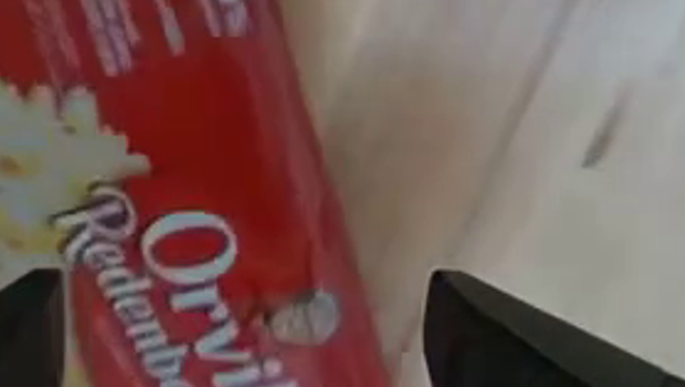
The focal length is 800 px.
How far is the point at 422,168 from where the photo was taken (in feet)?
0.52

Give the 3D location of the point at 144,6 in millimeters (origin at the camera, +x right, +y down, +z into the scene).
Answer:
(-34, -32, 133)

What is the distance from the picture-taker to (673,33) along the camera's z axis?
0.16 metres

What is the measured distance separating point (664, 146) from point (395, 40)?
0.05 m

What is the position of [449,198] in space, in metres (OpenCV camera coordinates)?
(0.019, 0.001, 0.159)

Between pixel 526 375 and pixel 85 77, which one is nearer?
pixel 526 375

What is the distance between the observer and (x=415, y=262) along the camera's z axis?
0.16 meters

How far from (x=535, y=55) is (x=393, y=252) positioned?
45mm

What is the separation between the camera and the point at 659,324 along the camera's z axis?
16.9 centimetres

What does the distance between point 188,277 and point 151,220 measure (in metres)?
0.01

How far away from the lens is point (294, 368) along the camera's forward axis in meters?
0.15

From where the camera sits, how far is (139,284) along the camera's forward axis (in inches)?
5.52

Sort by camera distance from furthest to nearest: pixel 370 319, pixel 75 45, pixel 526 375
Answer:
pixel 370 319 > pixel 75 45 > pixel 526 375

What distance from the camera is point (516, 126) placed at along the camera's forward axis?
0.16 meters

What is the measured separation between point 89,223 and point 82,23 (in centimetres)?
3.5

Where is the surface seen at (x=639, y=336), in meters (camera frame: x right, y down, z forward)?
(0.055, 0.027, 0.169)

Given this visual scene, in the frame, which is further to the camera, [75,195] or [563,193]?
[563,193]

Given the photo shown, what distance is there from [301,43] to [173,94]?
28 millimetres

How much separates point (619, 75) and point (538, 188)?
0.082 ft

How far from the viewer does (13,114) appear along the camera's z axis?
0.13m

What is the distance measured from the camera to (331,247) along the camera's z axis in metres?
0.15

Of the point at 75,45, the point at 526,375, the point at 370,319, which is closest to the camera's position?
the point at 526,375
